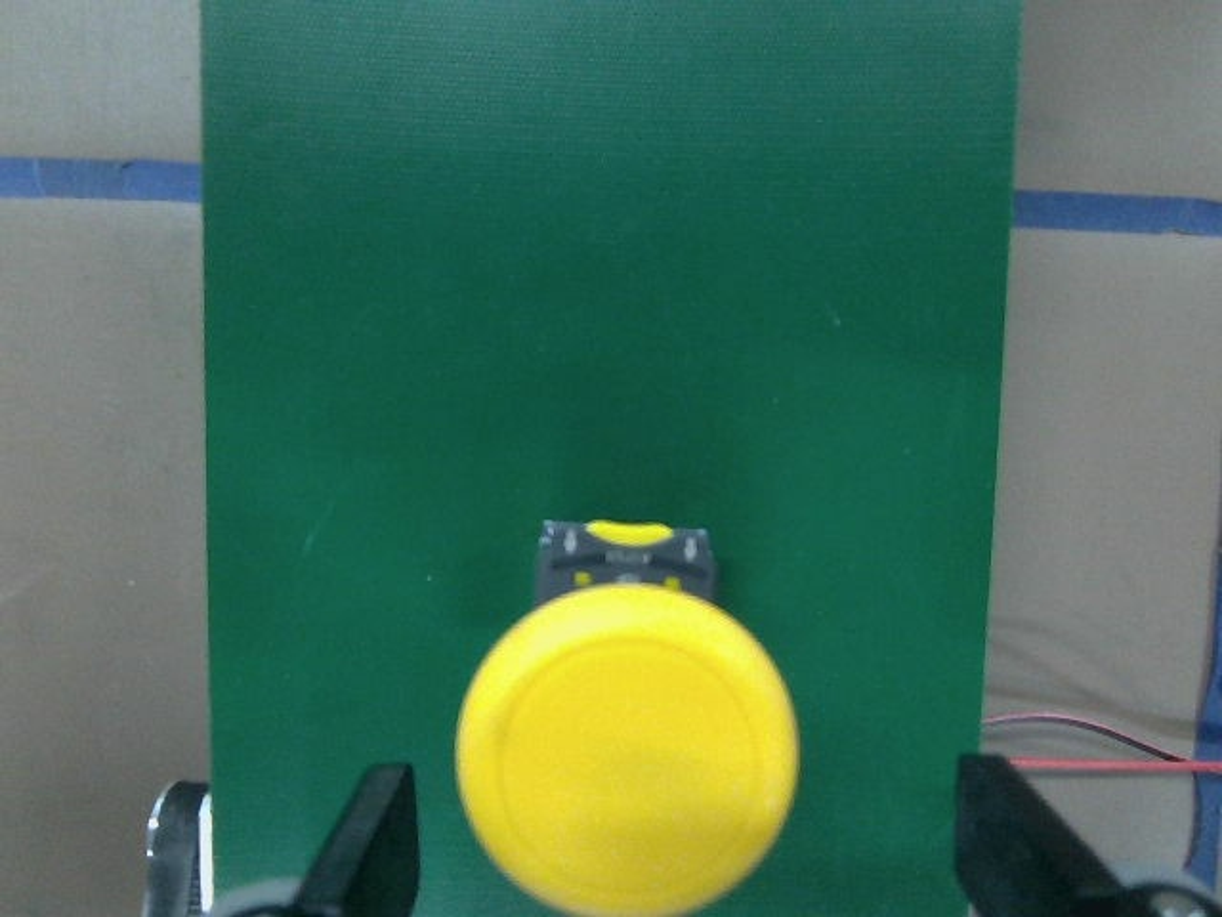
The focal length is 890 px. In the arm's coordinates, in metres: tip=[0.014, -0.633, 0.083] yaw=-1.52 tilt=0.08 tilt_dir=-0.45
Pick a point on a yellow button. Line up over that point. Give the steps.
Yellow button: at (625, 747)
Where the gripper would land: (680, 778)
Gap right in the picture: about -0.011 m
Gap up in the picture: about 0.018 m
Picture right, in the arm's axes = (cos(yaw), sin(yaw)) = (cos(-1.52), sin(-1.52)) = (0.051, -0.999)
Picture up, in the arm's axes = (-sin(yaw), cos(yaw)) = (0.999, 0.051)
Move = gap right * picture right + gap up * picture up = -0.011 * (0.051, -0.999) + 0.018 * (0.999, 0.051) = (0.017, 0.012) m
Target = tip + move = (0.014, -0.633) + (0.017, 0.012) = (0.031, -0.621) m
Distance to move = sqrt(0.017^2 + 0.012^2) = 0.021 m
Lined up before moving (within 0.02 m)? 0.021 >= 0.02, so no
